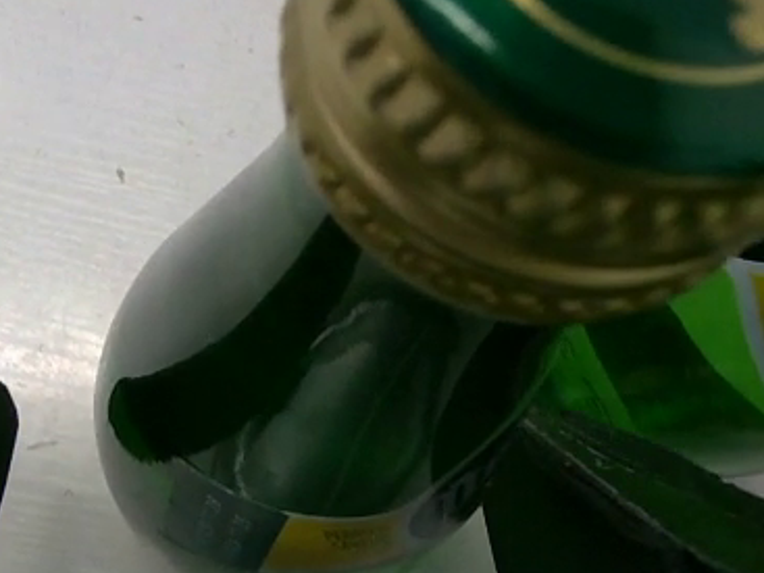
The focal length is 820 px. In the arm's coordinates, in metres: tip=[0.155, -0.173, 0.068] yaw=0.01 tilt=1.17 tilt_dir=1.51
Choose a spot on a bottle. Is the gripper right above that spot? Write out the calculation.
Bottle: pixel (571, 86)
Spot straight below the gripper: (241, 412)
Offset right in the picture ≈ 0.010 m
Offset up in the picture ≈ 0.004 m
Picture right, in the arm's axes = (cos(yaw), sin(yaw)) = (cos(0.01), sin(0.01)) = (1.000, 0.010)
Picture up, in the arm's axes = (-sin(yaw), cos(yaw)) = (-0.010, 1.000)
Move = offset right × picture right + offset up × picture up = 0.010 × (1.000, 0.010) + 0.004 × (-0.010, 1.000) = (0.010, 0.004) m
New position = tip + move = (0.155, -0.173) + (0.010, 0.004) = (0.165, -0.169) m
Distance to move = √(0.010² + 0.004²) = 0.011 m
Lined up (within 0.02 m)? 0.011 < 0.02, so yes
